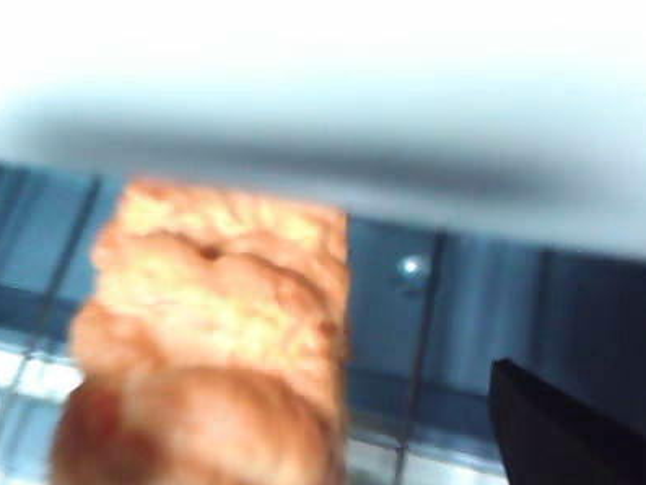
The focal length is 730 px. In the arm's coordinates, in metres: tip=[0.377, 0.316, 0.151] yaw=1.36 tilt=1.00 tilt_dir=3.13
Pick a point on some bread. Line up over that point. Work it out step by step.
Bread: at (200, 311)
Spot straight below the gripper: (244, 387)
Offset right in the picture ≈ -0.005 m
Offset up in the picture ≈ 0.010 m
Picture right, in the arm's axes = (cos(yaw), sin(yaw)) = (cos(1.36), sin(1.36)) = (0.209, 0.978)
Picture up, in the arm's axes = (-sin(yaw), cos(yaw)) = (-0.978, 0.209)
Move = offset right * picture right + offset up * picture up = -0.005 * (0.209, 0.978) + 0.010 * (-0.978, 0.209) = (-0.011, -0.003) m
New position = tip + move = (0.377, 0.316) + (-0.011, -0.003) = (0.366, 0.313) m
Length of the move = sqrt((-0.011)^2 + (-0.003)^2) = 0.011 m
Lined up before moving (within 0.02 m)? 0.011 < 0.02, so yes
